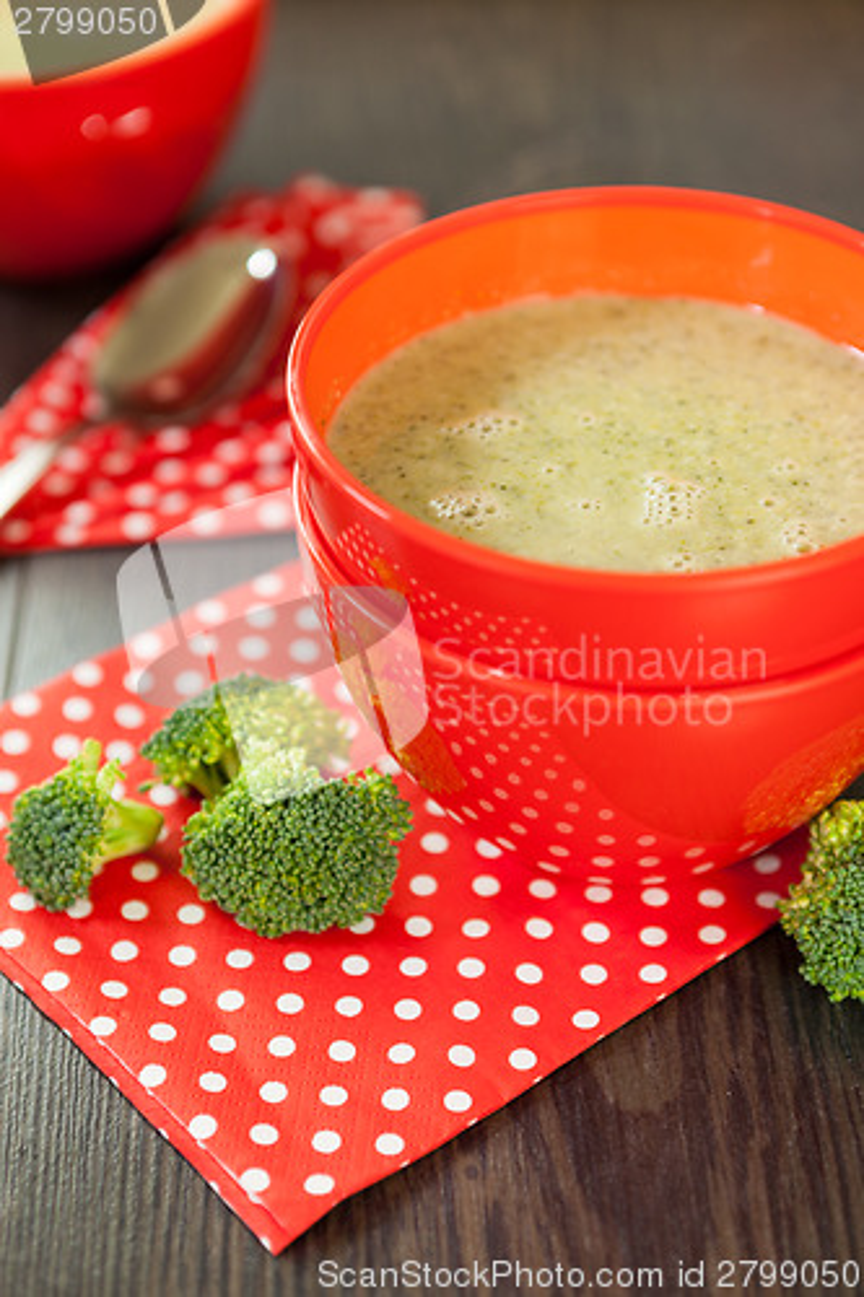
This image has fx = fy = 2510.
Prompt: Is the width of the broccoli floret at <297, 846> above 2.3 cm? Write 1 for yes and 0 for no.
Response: 1

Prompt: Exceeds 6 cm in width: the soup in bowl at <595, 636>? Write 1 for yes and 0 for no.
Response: 1

